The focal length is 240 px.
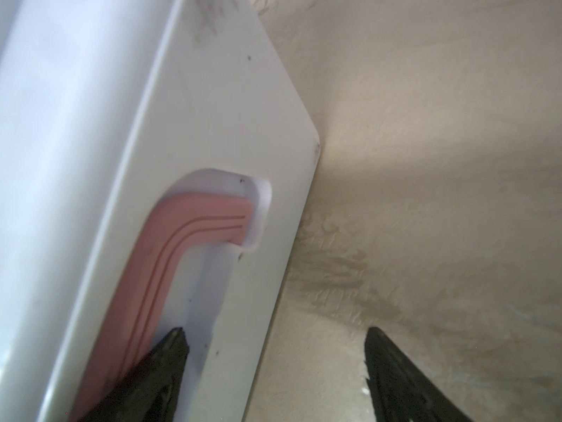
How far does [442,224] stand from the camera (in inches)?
4.63

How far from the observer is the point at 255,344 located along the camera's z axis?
5.78 inches

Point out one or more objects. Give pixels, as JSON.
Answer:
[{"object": "pink handle", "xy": [167, 256]}]

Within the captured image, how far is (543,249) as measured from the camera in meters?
0.10

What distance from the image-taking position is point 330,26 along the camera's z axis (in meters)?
0.19

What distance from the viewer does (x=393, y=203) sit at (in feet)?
0.44

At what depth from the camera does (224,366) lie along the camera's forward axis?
0.390 feet

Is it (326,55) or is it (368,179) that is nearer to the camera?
(368,179)

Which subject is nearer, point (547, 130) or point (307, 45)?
point (547, 130)

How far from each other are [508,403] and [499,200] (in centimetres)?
7.4

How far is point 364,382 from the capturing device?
0.12 metres

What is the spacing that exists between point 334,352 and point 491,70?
0.519 ft

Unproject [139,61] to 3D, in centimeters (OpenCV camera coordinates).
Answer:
(-3.2, -3.2, 5.3)

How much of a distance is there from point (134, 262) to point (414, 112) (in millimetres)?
152

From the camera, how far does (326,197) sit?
0.530 feet

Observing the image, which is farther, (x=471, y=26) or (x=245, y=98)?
(x=471, y=26)

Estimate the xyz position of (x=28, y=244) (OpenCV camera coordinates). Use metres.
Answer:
(-0.052, 0.006, 0.047)

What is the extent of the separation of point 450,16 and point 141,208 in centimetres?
18.4
